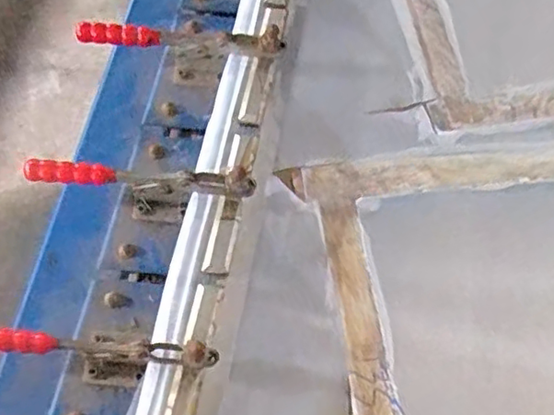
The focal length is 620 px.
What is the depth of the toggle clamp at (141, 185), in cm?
57.9
